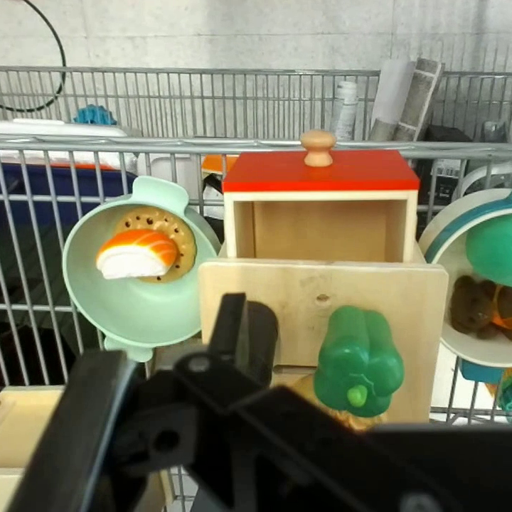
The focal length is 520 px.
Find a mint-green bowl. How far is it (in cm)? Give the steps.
Pixel: (144, 313)
Endpoints: (102, 205), (190, 336)
Apparent size = √((190 − 102)² + (336 − 205)²) = 158 px
Real size ≈ 11.7 cm
Distance = focal length × real size / apparent size = 520 × 11.7 / 158 = 38.5 cm
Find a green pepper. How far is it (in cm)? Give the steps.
Pixel: (359, 374)
Endpoints: (320, 349), (403, 375)
Apparent size = √((403 − 320)² + (375 − 349)²) = 87 px
Real size ≈ 4.5 cm
Distance = focal length × real size / apparent size = 520 × 4.5 / 87 = 26.9 cm
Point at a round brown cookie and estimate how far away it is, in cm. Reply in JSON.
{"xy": [144, 217], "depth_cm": 40.1}
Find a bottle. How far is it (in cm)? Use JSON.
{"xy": [346, 89], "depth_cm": 90.5}
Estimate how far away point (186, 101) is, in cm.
100.5
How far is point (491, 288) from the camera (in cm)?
41.1
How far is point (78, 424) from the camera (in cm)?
9.2
